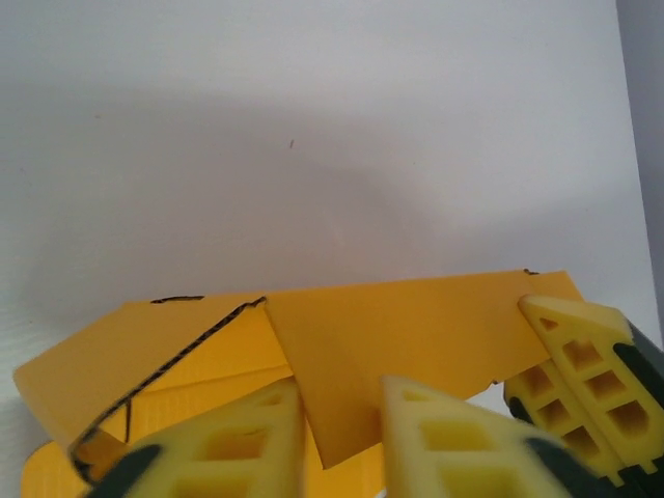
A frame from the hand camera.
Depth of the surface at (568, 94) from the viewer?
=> About 45 cm.
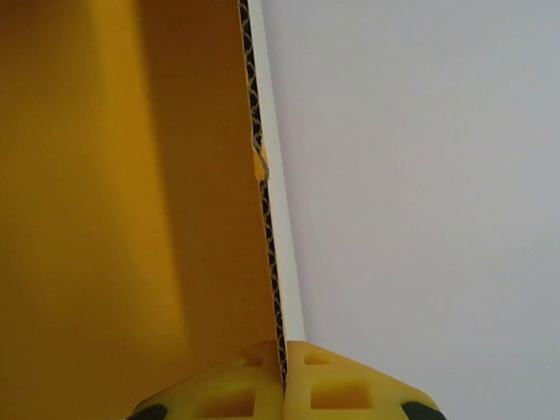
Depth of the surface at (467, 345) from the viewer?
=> About 49 cm.
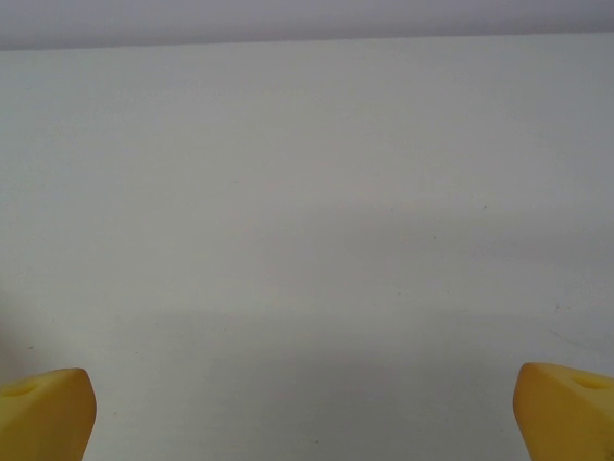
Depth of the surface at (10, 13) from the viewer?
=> About 42 cm.
